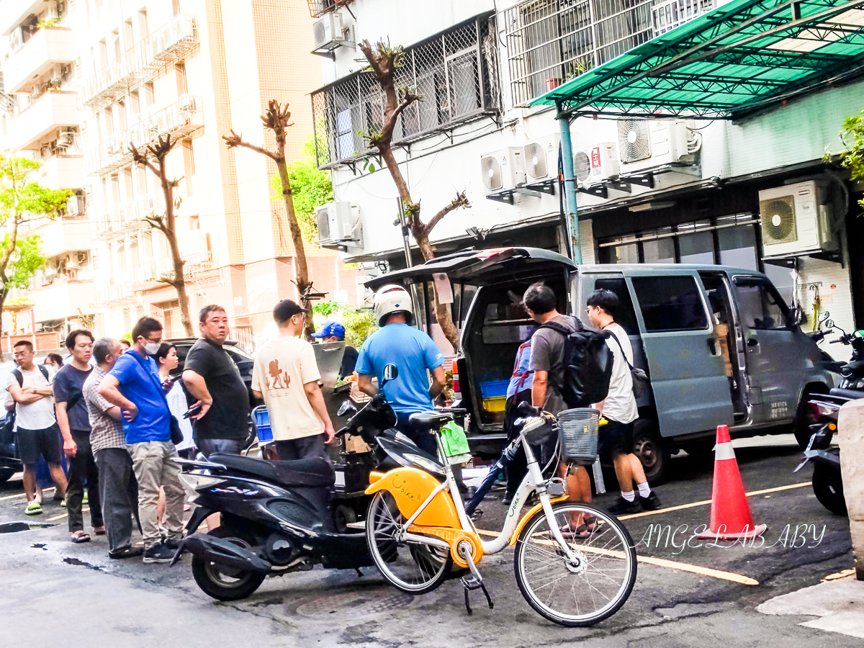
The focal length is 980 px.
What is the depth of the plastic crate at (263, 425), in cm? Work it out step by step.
Endpoints: (257, 406), (268, 442)
Physical size ≈ 32.2 cm
Apparent size = √((268 - 257)² + (442 - 406)²) = 38 px
Distance = focal length · physical size / apparent size = 980 · 32.2 / 38 = 830.4 cm
